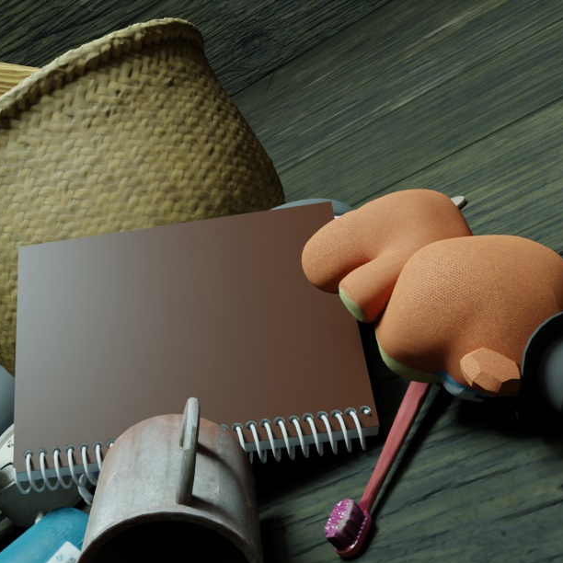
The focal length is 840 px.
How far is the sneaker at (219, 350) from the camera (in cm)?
56.1
